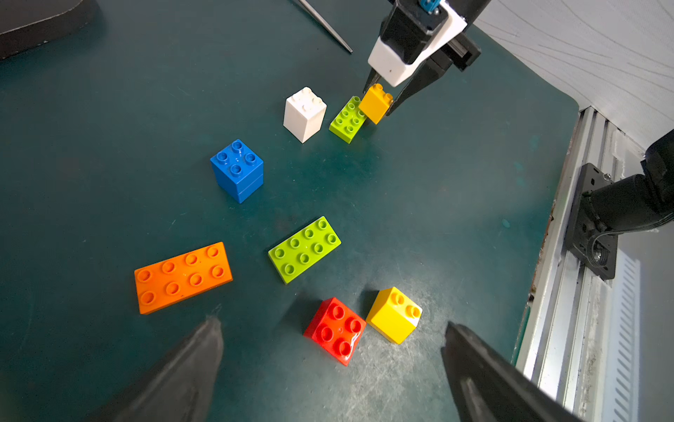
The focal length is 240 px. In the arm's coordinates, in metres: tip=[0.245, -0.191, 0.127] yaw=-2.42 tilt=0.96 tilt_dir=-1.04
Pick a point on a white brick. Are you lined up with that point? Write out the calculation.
White brick: pixel (305, 107)
Spot straight below the gripper: (297, 335)
Offset right in the image ≈ -0.011 m (measured parallel to the ground, though from here the point appears right of the landing spot)
Offset up in the image ≈ 0.195 m
Image right, in the arm's axes = (cos(yaw), sin(yaw)) = (cos(-2.42), sin(-2.42)) = (-0.751, -0.661)
Image up, in the arm's axes = (-sin(yaw), cos(yaw)) = (0.661, -0.751)
Move = offset right × image right + offset up × image up = -0.011 × (-0.751, -0.661) + 0.195 × (0.661, -0.751) = (0.137, -0.139) m
Target = tip + move = (0.245, -0.191) + (0.137, -0.139) = (0.382, -0.330) m
Distance to move = √(0.137² + (-0.139)²) = 0.195 m
Lined up (within 0.02 m)? 0.195 ≥ 0.02, so no
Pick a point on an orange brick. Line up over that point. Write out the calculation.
Orange brick: pixel (188, 274)
Spot straight below the gripper: (297, 335)
Offset right in the image ≈ -0.090 m
Offset up in the image ≈ 0.040 m
Image right, in the arm's axes = (cos(yaw), sin(yaw)) = (cos(-2.42), sin(-2.42)) = (-0.751, -0.661)
Image up, in the arm's axes = (-sin(yaw), cos(yaw)) = (0.661, -0.751)
Move = offset right × image right + offset up × image up = -0.090 × (-0.751, -0.661) + 0.040 × (0.661, -0.751) = (0.094, 0.029) m
Target = tip + move = (0.245, -0.191) + (0.094, 0.029) = (0.339, -0.162) m
Distance to move = √(0.094² + 0.029²) = 0.098 m
Lined up to begin with (within 0.02 m)? 0.098 ≥ 0.02, so no
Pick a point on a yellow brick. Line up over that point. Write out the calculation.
Yellow brick: pixel (394, 315)
Spot straight below the gripper: (297, 335)
Offset right in the image ≈ 0.075 m
Offset up in the image ≈ 0.014 m
Image right, in the arm's axes = (cos(yaw), sin(yaw)) = (cos(-2.42), sin(-2.42)) = (-0.751, -0.661)
Image up, in the arm's axes = (-sin(yaw), cos(yaw)) = (0.661, -0.751)
Move = offset right × image right + offset up × image up = 0.075 × (-0.751, -0.661) + 0.014 × (0.661, -0.751) = (-0.047, -0.060) m
Target = tip + move = (0.245, -0.191) + (-0.047, -0.060) = (0.198, -0.251) m
Distance to move = √((-0.047)² + (-0.060)²) = 0.076 m
Lined up to begin with (within 0.02 m)? 0.076 ≥ 0.02, so no
